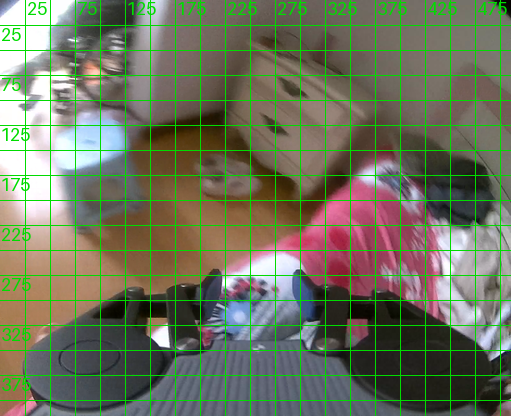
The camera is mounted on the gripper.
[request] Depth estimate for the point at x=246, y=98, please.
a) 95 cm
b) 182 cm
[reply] a) 95 cm
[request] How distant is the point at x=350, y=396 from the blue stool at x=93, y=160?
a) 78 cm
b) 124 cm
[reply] a) 78 cm
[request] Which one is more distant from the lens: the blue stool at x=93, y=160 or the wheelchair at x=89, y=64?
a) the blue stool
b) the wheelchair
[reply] b) the wheelchair
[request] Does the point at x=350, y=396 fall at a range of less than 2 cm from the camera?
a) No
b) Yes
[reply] a) No
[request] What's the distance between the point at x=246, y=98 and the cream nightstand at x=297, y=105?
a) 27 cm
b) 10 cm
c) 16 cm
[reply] a) 27 cm
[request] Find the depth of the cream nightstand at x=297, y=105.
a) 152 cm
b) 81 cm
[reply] b) 81 cm
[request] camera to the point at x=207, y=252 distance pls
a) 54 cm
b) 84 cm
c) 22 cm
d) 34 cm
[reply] b) 84 cm
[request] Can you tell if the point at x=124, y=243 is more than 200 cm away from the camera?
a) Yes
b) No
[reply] b) No
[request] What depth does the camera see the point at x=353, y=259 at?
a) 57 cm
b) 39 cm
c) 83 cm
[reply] b) 39 cm
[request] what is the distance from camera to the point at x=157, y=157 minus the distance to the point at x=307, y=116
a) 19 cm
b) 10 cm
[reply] a) 19 cm
